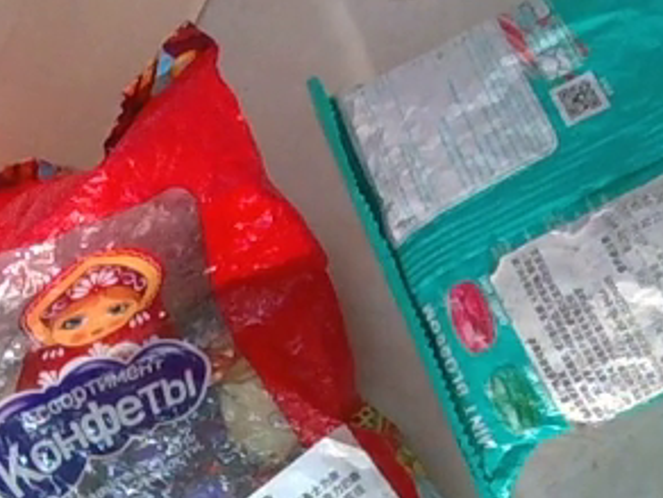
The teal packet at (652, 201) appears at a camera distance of 214mm.
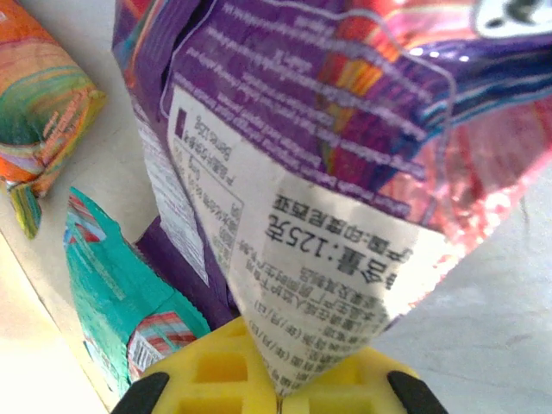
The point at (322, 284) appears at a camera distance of 54mm.
